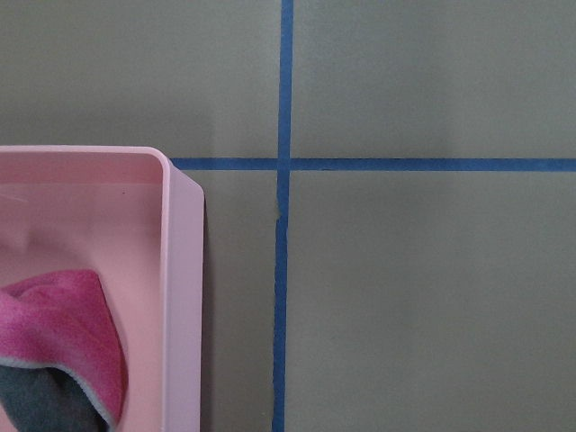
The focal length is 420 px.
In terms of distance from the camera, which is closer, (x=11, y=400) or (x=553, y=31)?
(x=11, y=400)

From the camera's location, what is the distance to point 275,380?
339mm

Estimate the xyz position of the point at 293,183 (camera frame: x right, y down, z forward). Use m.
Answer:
(0.004, -0.026, 0.343)

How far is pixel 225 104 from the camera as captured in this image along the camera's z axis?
34.9 cm

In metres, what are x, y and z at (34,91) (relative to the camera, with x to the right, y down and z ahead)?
(-0.222, -0.108, 0.363)

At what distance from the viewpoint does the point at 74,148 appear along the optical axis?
25.4 cm

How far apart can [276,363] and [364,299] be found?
8.8cm

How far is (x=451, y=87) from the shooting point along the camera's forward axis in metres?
0.34

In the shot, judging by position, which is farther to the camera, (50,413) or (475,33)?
(475,33)

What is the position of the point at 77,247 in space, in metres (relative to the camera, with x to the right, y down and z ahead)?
(-0.180, 0.028, 0.354)

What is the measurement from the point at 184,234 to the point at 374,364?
0.18m

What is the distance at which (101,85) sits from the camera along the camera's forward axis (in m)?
0.36

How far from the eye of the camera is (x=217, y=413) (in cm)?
34.2

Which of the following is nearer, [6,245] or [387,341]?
[387,341]

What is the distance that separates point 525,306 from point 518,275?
2.4 centimetres

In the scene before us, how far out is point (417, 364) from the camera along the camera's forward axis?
1.087 feet

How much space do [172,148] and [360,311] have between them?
0.21m

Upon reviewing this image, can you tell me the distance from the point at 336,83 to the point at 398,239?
13.8 centimetres

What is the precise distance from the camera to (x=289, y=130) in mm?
344

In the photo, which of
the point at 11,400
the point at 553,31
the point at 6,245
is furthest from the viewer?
the point at 6,245

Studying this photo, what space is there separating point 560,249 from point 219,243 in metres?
0.27

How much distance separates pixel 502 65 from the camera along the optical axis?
33.3 centimetres

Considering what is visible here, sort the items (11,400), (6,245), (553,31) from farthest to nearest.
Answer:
(6,245) > (553,31) > (11,400)
